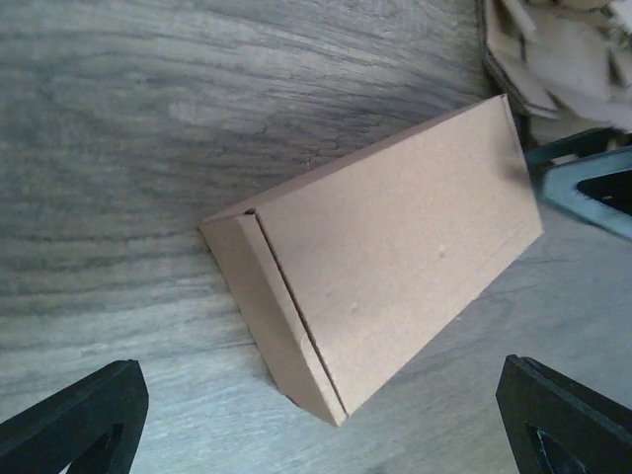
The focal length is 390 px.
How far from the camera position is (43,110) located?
5.62 inches

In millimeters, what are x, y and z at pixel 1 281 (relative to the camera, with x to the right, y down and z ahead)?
(-112, 15, 134)

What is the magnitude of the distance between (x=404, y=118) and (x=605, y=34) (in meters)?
0.340

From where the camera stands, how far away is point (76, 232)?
0.147m

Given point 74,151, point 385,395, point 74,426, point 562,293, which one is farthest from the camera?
point 562,293

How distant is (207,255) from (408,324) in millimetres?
95

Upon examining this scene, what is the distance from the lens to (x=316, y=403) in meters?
0.152

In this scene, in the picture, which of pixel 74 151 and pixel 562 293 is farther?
pixel 562 293

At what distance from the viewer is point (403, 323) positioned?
0.168m

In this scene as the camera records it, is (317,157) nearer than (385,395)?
Yes

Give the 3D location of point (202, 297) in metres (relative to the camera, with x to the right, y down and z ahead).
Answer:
(-0.052, 0.026, 0.173)

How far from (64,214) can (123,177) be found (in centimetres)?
2.6

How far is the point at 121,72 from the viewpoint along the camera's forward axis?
158 millimetres

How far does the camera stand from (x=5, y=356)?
0.134 m

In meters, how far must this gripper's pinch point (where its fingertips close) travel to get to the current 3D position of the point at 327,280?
0.056

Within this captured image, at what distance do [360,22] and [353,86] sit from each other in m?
0.043

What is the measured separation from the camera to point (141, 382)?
94mm

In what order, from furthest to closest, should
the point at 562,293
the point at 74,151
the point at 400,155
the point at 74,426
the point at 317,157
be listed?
the point at 562,293
the point at 317,157
the point at 400,155
the point at 74,151
the point at 74,426

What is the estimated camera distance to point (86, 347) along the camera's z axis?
0.483 ft

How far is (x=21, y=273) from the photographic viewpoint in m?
0.137

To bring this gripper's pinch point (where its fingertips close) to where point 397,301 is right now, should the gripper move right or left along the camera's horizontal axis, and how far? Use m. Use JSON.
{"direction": "right", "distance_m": 0.033}

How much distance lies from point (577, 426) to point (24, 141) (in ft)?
0.597

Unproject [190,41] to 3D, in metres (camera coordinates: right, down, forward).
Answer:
(-0.059, -0.090, 0.175)

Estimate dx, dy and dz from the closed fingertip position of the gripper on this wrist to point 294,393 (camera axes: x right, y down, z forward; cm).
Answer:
(-1.2, 3.3, 7.4)

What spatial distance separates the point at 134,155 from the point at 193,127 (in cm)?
2.9

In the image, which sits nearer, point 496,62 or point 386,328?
point 386,328

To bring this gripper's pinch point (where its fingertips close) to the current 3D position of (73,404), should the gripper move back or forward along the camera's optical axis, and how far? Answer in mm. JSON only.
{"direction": "back", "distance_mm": 26}
